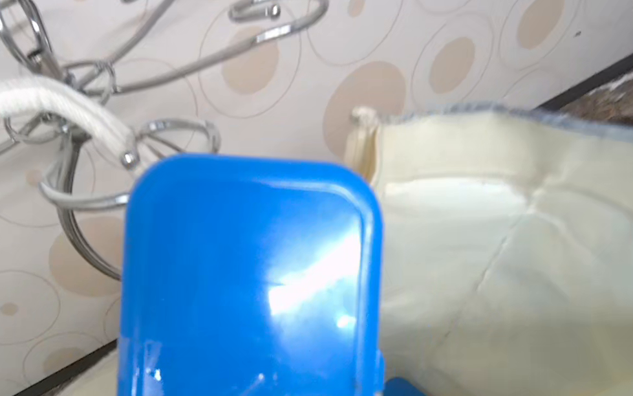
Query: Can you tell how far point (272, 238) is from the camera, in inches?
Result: 3.0in.
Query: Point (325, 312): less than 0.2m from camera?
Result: Yes.
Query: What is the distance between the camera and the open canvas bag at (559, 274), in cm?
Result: 19.7cm.
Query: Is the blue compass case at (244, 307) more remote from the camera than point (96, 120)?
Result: No.
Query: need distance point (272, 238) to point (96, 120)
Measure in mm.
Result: 123mm.
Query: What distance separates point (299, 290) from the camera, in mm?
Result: 76mm.
